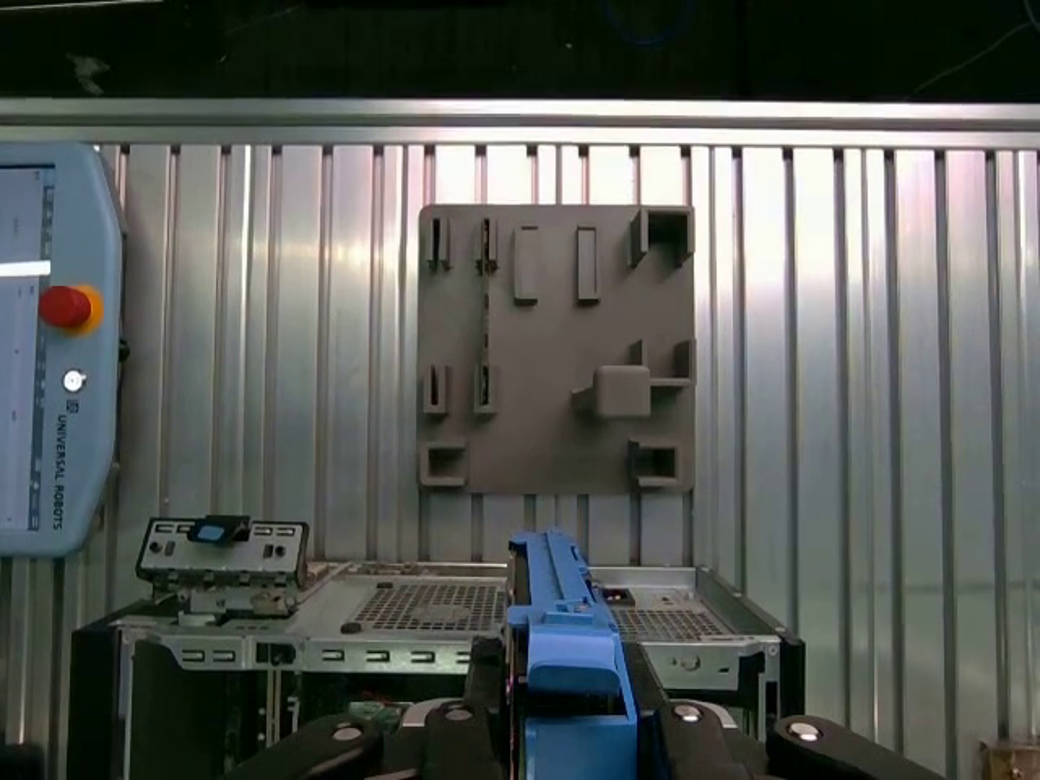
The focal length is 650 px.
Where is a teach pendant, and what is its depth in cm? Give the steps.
Position in the image: (47, 358)
Endpoints: (61, 143), (61, 556)
Size in the image = 556 - 143 = 413 px
Physical size: about 29.2 cm
Distance from the camera = focal length * physical size / size in the image = 650 * 29.2 / 413 = 46.0 cm
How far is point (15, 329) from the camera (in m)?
0.45
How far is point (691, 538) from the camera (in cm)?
48.5
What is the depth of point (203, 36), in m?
1.30
